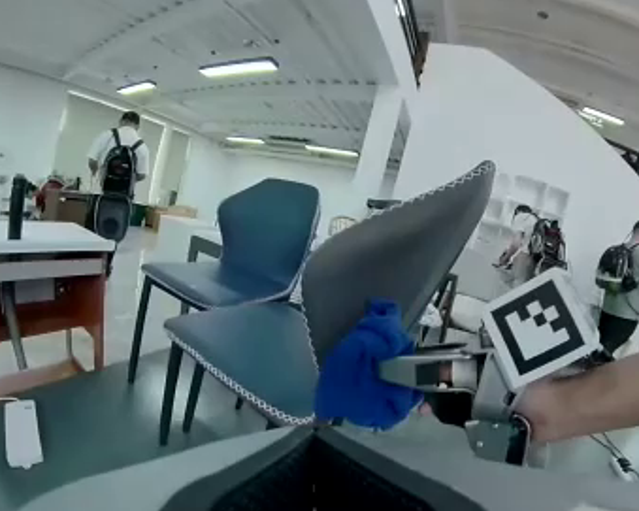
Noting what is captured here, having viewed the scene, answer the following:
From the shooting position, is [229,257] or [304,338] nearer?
[304,338]

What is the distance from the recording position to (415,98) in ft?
11.482

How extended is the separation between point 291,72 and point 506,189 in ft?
10.063

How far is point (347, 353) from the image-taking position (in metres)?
0.276

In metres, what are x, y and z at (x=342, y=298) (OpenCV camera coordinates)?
(0.023, 0.044, 0.284)

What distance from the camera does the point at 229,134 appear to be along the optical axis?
5.328 meters

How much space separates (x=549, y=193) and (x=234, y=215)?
3.574 m

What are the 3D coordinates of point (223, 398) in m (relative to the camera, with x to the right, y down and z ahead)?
(-0.344, 0.508, 0.902)

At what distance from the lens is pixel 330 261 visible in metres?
0.277

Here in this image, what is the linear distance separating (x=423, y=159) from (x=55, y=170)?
6087 mm

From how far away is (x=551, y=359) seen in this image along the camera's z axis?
0.153 meters

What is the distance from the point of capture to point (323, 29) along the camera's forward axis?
2483mm

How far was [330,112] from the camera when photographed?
14.945 feet

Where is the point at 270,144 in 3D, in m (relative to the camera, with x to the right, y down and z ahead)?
(-0.946, -2.211, 5.473)

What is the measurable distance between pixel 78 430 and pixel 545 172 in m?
4.415

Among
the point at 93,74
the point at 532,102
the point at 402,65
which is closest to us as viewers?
the point at 402,65

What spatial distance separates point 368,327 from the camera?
0.268m

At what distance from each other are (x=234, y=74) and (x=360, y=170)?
2.564m

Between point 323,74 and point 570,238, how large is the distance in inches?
140.82

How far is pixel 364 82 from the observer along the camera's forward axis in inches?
131.45

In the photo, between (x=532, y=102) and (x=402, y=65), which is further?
(x=532, y=102)

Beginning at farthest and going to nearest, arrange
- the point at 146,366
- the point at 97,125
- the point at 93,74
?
the point at 97,125
the point at 93,74
the point at 146,366

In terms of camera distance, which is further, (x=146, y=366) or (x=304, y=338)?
(x=146, y=366)
